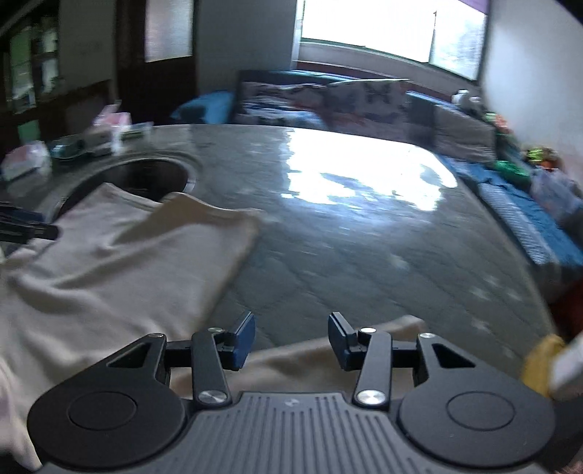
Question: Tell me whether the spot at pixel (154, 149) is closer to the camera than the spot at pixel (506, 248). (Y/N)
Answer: N.

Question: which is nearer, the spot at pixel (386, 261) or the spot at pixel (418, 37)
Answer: The spot at pixel (386, 261).

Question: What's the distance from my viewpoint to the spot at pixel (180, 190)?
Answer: 0.349 meters.

